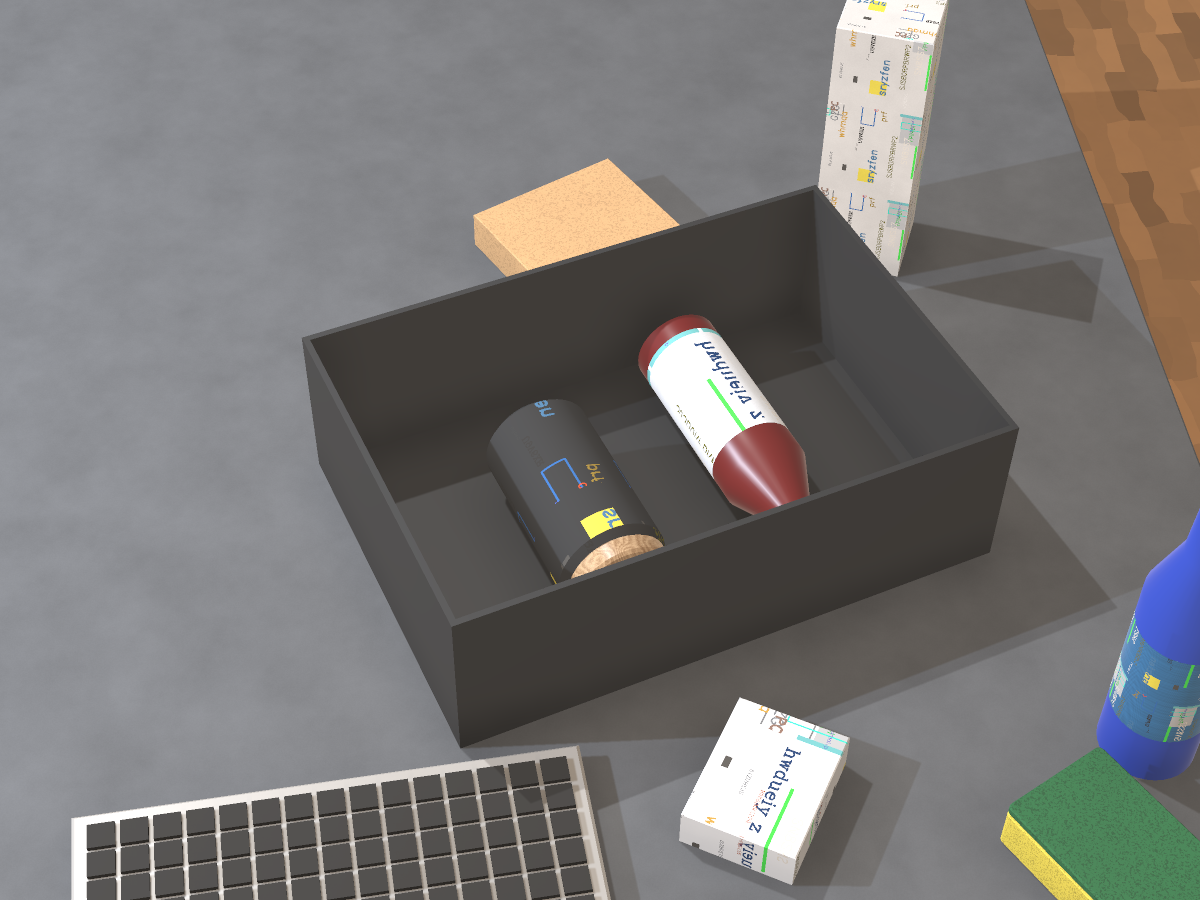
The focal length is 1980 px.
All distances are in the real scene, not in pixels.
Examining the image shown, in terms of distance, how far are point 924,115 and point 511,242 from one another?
12.49 inches

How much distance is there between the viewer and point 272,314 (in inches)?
57.92

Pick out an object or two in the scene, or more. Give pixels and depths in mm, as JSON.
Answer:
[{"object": "box", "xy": [764, 790], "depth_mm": 1154}]

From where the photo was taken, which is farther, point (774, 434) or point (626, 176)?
point (626, 176)

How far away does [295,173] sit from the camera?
5.198ft

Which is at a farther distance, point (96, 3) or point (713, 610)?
point (96, 3)

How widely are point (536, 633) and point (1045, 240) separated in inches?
23.69

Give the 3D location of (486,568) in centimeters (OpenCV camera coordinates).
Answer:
(-7.5, 7.8, 130.1)

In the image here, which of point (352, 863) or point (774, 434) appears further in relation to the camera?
point (774, 434)

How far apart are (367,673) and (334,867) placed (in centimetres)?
15.1

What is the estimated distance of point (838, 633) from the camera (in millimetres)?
1271

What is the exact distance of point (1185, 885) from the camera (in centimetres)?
110.6

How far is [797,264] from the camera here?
1.44 metres

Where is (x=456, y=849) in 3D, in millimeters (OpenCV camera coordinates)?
(-83, 230, 1139)

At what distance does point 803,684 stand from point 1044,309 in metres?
0.40

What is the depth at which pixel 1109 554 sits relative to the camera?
1319 millimetres

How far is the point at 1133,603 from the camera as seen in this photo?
1.29 m

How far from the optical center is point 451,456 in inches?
53.93
